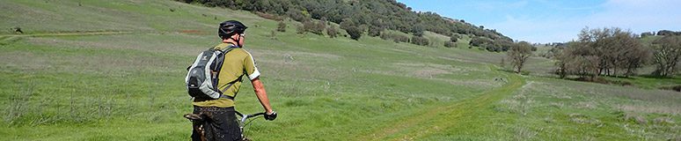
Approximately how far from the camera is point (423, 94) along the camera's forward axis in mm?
36438

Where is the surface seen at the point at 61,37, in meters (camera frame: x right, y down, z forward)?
(-36.13, -4.27, 60.84)

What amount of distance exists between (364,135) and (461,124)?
14.9ft

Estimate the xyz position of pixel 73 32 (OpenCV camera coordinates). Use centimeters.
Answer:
(-3913, -561, 6894)

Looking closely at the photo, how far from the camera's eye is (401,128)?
18906 millimetres

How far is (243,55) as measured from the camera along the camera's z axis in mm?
6750

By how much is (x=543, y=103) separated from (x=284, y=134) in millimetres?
21963

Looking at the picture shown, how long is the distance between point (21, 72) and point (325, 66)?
37699mm

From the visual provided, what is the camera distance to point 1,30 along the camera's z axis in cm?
5616

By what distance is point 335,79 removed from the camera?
45.8m

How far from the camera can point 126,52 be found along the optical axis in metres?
52.9

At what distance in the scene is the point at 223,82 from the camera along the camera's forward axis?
6.66m

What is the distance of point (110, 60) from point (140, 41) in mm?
26026

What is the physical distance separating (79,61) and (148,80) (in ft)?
45.9

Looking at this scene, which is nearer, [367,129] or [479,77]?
[367,129]

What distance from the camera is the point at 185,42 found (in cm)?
7825

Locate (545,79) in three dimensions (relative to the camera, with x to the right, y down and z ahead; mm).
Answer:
(31280, 1413, 71938)

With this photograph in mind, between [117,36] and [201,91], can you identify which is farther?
[117,36]

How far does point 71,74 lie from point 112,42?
110 feet

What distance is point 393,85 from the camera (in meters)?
45.4

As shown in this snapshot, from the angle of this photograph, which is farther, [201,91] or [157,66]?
[157,66]

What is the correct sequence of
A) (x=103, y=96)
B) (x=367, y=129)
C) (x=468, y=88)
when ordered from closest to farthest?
1. (x=367, y=129)
2. (x=103, y=96)
3. (x=468, y=88)

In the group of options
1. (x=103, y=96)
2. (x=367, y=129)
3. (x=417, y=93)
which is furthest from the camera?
(x=417, y=93)
